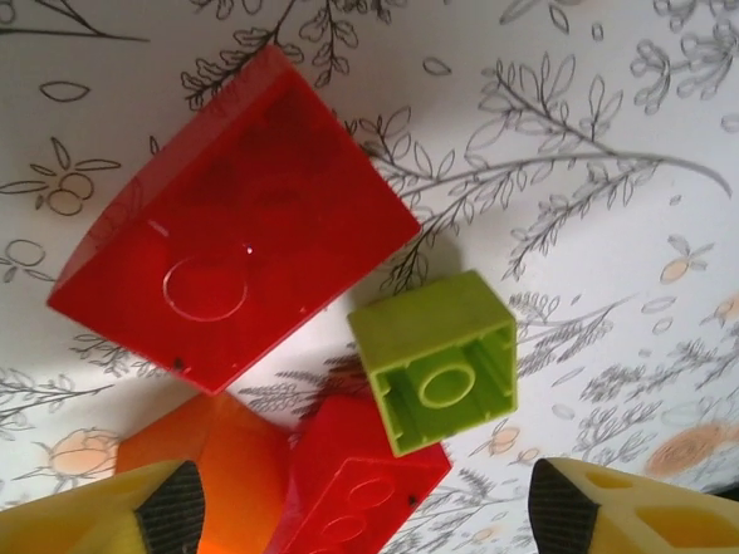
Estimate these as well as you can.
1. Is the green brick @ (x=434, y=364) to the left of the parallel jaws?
no
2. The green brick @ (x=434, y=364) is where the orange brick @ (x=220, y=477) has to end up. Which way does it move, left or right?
right
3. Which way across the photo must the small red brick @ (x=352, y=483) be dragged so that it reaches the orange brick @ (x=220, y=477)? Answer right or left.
left
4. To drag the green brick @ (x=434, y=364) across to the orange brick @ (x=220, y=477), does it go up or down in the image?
down
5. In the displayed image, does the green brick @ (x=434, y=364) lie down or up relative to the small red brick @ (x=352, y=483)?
up
